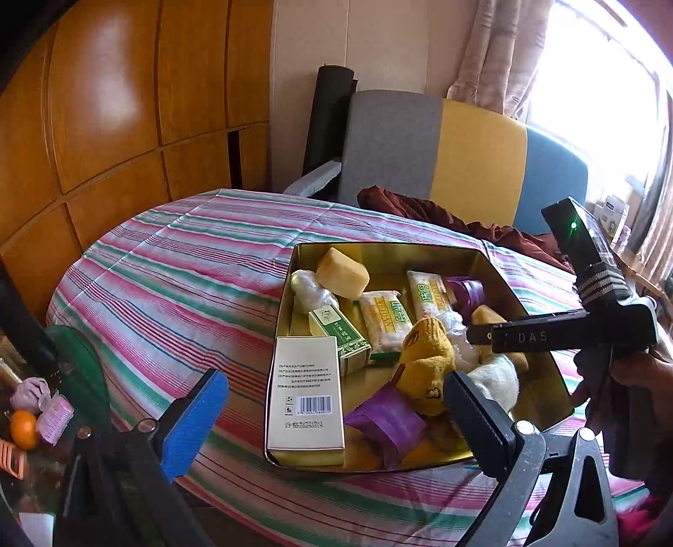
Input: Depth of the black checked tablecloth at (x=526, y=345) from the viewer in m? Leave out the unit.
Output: black checked tablecloth not visible
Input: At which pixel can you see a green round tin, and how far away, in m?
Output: no green round tin in this image
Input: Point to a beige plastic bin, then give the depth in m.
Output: beige plastic bin not visible
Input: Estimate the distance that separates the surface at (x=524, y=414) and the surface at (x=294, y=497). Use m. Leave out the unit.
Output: 0.243
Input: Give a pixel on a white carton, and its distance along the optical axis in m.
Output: (x=305, y=404), 0.167 m
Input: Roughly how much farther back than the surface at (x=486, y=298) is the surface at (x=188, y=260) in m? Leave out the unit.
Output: 0.067
